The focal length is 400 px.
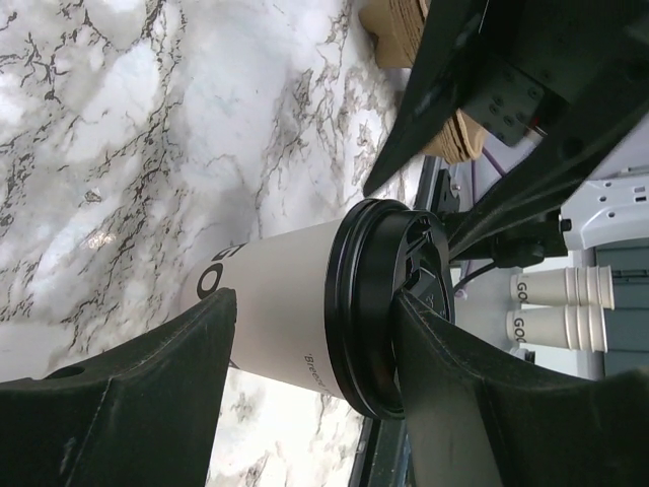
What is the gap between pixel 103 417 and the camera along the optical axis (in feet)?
0.20

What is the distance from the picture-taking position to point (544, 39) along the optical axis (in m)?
0.16

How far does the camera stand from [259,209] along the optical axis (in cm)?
25.7

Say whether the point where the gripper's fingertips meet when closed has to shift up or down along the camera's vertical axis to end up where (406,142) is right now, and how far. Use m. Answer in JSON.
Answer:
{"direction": "up", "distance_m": 0.072}

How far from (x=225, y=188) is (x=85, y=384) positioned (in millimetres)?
183

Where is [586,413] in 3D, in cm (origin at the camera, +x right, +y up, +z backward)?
(2.7, -1.7, -4.1)

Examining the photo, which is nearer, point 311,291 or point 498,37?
point 311,291

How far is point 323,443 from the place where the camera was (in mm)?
295

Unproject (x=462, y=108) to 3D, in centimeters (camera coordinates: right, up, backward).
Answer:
(7.7, 8.0, -22.5)

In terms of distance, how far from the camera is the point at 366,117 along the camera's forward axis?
0.39 metres

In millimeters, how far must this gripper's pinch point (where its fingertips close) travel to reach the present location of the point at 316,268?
13

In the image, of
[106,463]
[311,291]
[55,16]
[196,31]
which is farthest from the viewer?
[196,31]

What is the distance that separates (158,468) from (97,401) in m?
0.03

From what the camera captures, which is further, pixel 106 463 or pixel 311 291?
pixel 311 291

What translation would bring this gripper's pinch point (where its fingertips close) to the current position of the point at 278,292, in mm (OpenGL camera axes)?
(-13, 2, -5)

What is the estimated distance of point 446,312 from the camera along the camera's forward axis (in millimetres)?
187

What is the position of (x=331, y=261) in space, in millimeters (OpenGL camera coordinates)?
(1, -4, -138)

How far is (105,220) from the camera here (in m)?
0.18

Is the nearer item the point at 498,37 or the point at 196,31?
the point at 498,37

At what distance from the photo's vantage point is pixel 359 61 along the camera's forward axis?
0.39 m

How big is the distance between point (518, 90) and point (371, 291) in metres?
0.13

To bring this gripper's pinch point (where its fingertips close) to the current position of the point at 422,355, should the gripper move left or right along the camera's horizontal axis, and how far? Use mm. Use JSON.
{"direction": "right", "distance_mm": 30}

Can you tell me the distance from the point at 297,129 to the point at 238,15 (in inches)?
3.24

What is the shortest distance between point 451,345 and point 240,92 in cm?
21.8

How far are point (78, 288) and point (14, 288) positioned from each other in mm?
22

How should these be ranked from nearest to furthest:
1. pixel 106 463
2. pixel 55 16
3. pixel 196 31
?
pixel 106 463 < pixel 55 16 < pixel 196 31

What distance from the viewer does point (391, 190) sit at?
1.383 feet
